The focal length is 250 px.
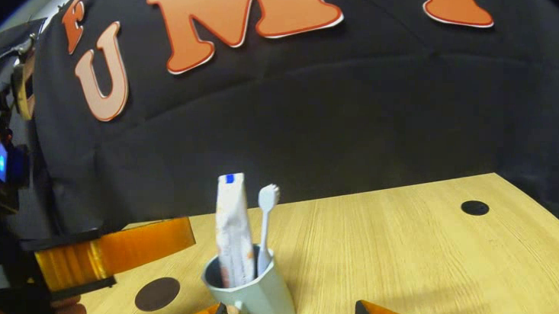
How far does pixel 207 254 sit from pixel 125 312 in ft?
0.728

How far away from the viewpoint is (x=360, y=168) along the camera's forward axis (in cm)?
50.9

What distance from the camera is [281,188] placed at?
0.575 metres

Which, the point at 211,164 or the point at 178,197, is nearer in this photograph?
the point at 211,164

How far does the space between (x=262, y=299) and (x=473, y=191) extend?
18.50 inches

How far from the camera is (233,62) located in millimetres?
465

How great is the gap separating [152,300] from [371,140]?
0.547 m

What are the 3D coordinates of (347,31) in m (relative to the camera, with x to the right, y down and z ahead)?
(0.120, -0.273, 0.390)

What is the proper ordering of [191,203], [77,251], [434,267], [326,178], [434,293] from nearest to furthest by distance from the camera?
[77,251] < [434,293] < [434,267] < [326,178] < [191,203]

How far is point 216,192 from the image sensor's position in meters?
0.624

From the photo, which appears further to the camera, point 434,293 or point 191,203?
point 191,203

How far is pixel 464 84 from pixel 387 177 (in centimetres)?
29.4

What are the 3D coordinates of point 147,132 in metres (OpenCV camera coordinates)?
(-0.349, -0.090, 0.588)

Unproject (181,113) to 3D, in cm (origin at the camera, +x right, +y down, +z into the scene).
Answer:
(-22.8, -12.6, 54.3)

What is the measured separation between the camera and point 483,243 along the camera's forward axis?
0.246 metres

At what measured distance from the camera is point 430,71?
38.2 centimetres

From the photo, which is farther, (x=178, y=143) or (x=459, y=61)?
(x=178, y=143)

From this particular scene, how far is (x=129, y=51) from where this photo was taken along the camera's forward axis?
0.493 metres

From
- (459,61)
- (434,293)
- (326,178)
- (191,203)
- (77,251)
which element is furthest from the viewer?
(191,203)

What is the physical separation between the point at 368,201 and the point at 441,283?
0.926 feet

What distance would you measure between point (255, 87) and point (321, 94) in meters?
0.130

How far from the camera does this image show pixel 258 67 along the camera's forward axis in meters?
0.461

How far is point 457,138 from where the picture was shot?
419 millimetres
